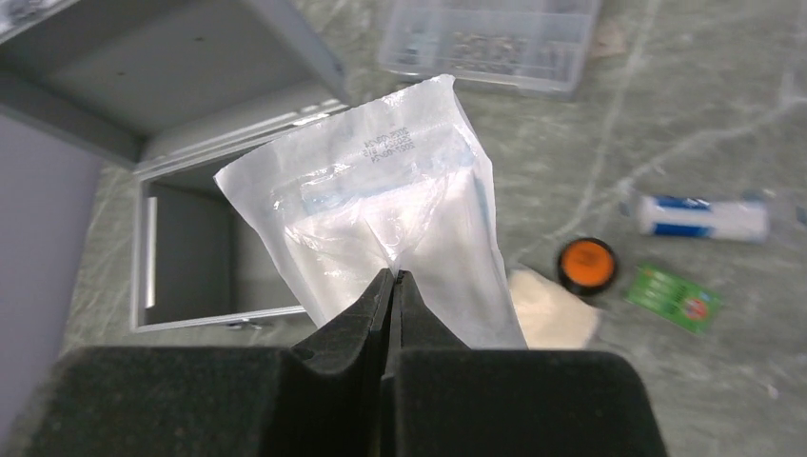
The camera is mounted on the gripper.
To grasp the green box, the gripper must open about 3.3cm.
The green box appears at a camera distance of 32.0cm.
